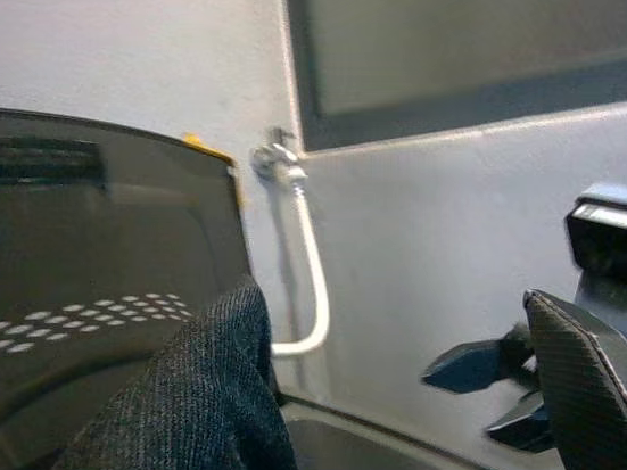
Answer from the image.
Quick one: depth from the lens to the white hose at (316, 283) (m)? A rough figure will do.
roughly 0.68 m
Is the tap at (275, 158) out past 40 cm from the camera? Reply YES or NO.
YES
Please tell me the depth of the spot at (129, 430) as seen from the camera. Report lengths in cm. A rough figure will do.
roughly 6 cm
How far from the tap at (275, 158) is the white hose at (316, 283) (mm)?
roughly 211 mm
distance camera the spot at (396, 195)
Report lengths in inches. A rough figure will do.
roughly 29 in
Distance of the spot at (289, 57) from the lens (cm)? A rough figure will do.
roughly 83 cm
